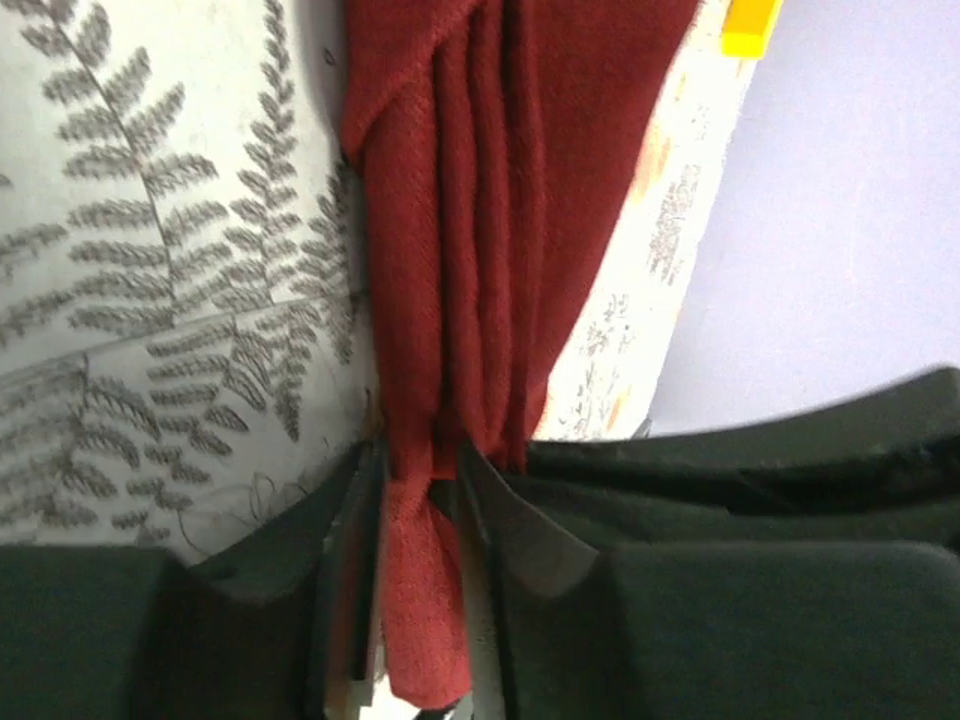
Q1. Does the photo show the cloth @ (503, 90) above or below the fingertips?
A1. In the photo, the cloth @ (503, 90) is above the fingertips.

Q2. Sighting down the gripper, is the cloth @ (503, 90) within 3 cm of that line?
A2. Nope

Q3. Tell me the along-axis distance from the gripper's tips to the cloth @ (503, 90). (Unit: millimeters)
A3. Still 42 mm.

